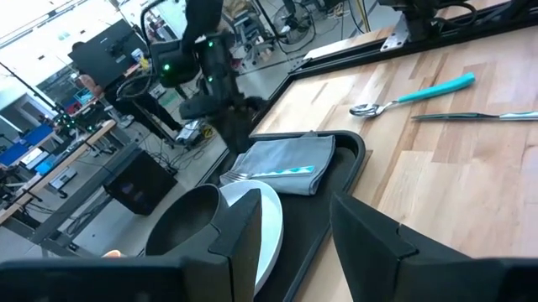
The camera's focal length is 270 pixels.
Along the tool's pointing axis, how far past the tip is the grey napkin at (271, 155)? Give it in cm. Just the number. 42.0
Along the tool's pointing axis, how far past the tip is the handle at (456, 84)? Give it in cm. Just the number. 33.1
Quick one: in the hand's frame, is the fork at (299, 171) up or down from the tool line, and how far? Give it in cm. 12.9 down
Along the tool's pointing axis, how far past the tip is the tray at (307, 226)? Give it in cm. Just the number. 23.6
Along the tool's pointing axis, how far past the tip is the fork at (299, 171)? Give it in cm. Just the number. 32.2
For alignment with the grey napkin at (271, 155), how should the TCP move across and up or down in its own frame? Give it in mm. 11 left, 137 down
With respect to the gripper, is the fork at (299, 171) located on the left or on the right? right
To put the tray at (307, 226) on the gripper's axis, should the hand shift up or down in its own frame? down
